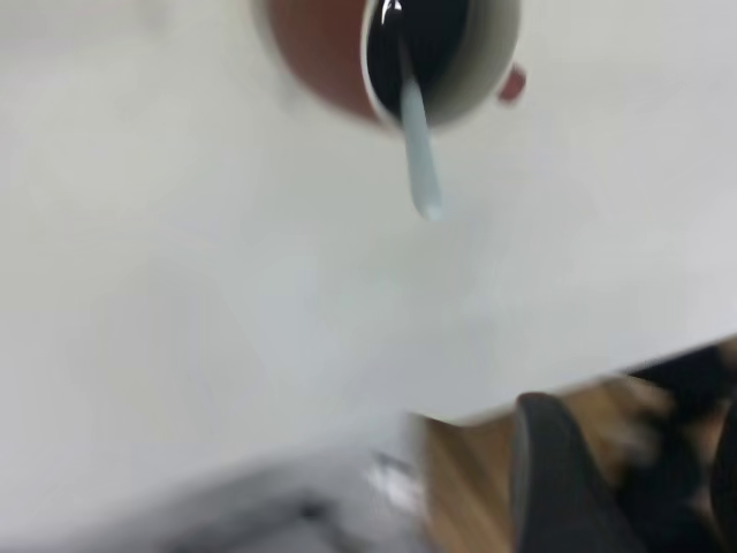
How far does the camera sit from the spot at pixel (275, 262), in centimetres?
It's 40.9 cm away.
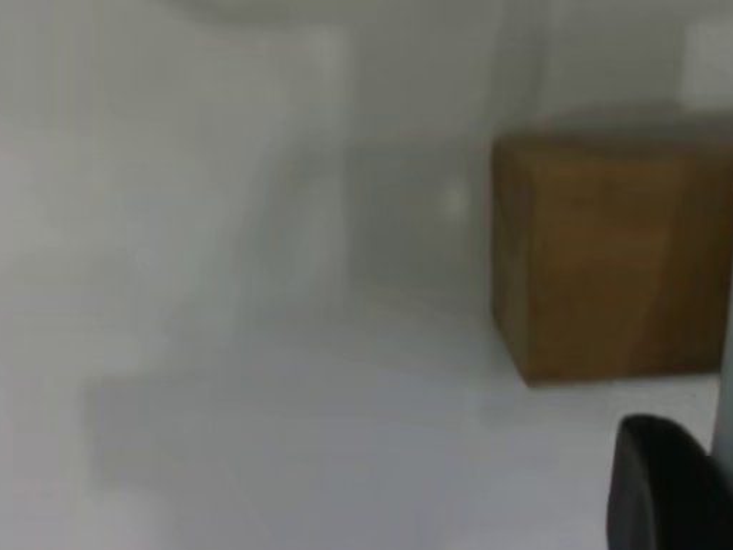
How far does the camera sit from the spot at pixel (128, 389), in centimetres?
It's 15.0 cm away.
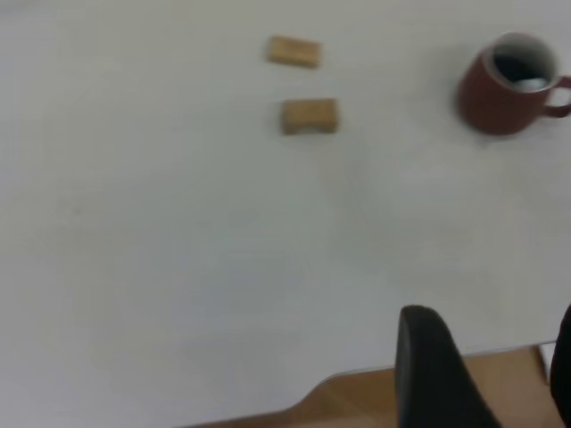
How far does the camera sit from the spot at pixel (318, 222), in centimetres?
It's 57.4 cm away.
